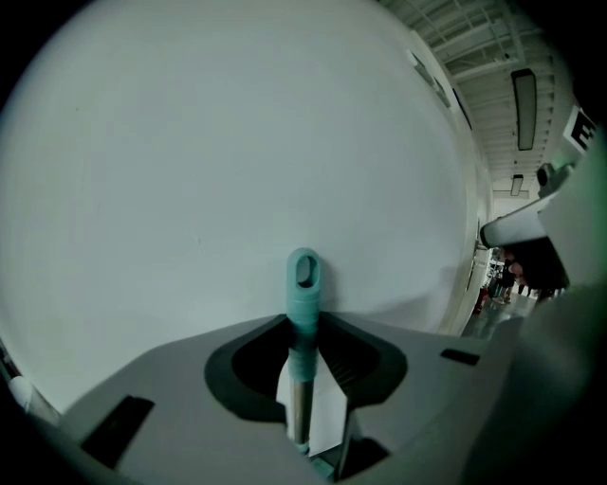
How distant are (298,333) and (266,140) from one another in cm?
14.4

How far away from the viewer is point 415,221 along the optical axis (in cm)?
13.2

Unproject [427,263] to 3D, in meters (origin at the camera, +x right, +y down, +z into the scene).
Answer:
(0.151, 0.026, 0.141)

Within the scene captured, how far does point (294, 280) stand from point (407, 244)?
0.12 metres

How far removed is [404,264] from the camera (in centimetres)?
13.1

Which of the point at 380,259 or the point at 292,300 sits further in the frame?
the point at 380,259

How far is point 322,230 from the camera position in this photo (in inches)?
4.06

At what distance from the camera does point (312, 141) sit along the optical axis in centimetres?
9.8

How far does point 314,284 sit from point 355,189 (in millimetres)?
80

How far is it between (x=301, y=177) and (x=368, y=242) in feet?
0.25

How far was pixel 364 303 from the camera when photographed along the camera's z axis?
12.1 centimetres

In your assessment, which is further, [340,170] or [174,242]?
[340,170]

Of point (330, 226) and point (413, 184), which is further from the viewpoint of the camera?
point (413, 184)

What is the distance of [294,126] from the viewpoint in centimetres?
9.3

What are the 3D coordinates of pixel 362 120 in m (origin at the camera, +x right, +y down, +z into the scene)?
(0.057, -0.117, 0.107)

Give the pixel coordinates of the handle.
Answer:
[303, 284]

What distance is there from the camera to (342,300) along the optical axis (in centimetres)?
11.4

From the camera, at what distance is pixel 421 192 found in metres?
0.13
